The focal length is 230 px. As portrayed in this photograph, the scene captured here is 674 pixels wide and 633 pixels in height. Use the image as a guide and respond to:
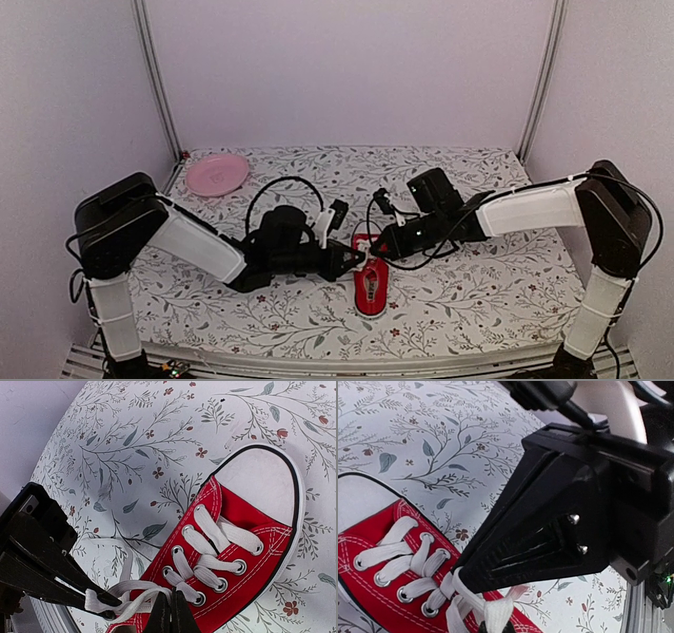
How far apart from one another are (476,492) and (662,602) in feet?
1.295

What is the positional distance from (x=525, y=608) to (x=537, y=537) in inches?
4.58

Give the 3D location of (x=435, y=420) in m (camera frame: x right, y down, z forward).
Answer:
(-0.104, -0.131, 0.314)

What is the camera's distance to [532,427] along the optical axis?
0.492 m

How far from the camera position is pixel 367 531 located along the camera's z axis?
0.123 metres

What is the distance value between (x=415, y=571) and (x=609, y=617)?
25.7 cm

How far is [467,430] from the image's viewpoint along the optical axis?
1.112 ft

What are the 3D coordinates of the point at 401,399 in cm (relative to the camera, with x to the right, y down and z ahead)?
(-16.1, -16.8, 30.1)

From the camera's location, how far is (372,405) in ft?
0.845

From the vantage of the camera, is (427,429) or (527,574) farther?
(427,429)

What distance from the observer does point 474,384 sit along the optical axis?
0.495 m

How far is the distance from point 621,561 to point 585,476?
0.051m

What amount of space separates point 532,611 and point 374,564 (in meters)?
0.153

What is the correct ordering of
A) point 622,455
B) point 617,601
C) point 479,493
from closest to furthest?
point 622,455 → point 479,493 → point 617,601

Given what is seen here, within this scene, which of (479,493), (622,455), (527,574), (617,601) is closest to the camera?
(622,455)

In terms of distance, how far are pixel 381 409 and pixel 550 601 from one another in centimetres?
32.5

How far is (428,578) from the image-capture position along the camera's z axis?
12.1 cm

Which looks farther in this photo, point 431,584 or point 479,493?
point 479,493

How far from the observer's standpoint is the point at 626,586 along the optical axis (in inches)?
12.64

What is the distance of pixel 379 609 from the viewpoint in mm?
104

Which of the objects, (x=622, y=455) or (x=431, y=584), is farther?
(x=431, y=584)

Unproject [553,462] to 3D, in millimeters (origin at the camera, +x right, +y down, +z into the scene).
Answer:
(21, -20, 99)

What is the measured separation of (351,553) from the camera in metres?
0.108
